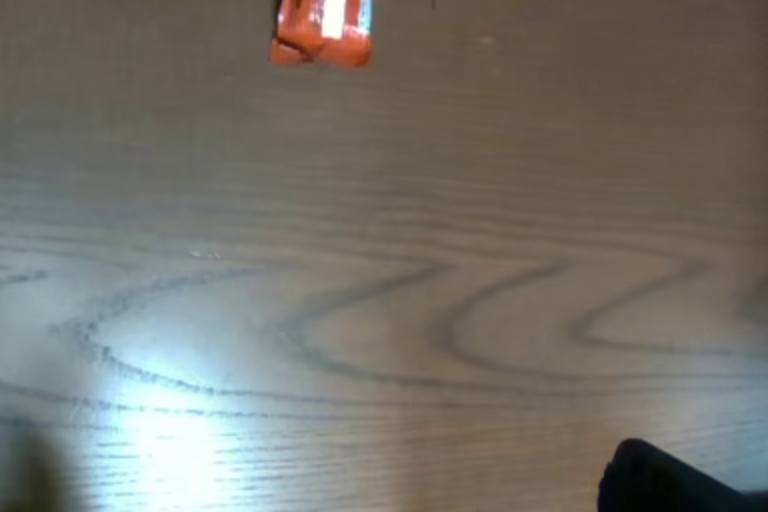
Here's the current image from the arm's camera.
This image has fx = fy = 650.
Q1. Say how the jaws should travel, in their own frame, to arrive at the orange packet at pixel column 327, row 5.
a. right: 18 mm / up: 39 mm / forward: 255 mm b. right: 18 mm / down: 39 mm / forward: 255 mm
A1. a

